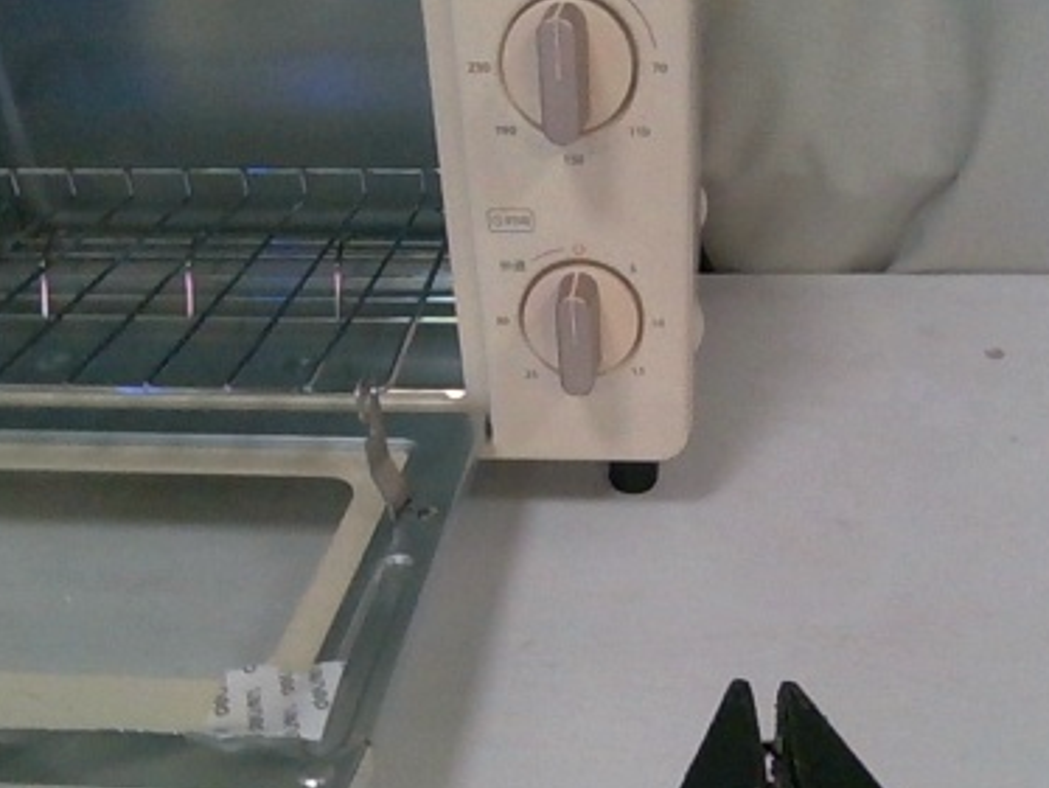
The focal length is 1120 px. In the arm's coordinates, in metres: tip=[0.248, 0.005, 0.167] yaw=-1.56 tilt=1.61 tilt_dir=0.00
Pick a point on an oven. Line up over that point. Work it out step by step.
Oven: at (573, 194)
Spot straight below the gripper: below the image
Offset right in the image ~ -0.028 m
Offset up in the image ~ 0.230 m
Image right, in the arm's axes = (cos(yaw), sin(yaw)) = (cos(-1.56), sin(-1.56)) = (0.011, -1.000)
Image up, in the arm's axes = (-sin(yaw), cos(yaw)) = (1.000, 0.011)
Move = offset right * image right + offset up * image up = -0.028 * (0.011, -1.000) + 0.230 * (1.000, 0.011) = (0.230, 0.031) m
Target = tip + move = (0.248, 0.005) + (0.230, 0.031) = (0.478, 0.036) m
Distance to move = sqrt(0.230**2 + 0.031**2) = 0.232 m
Lined up to begin with (within 0.02 m)? 0.232 >= 0.02, so no
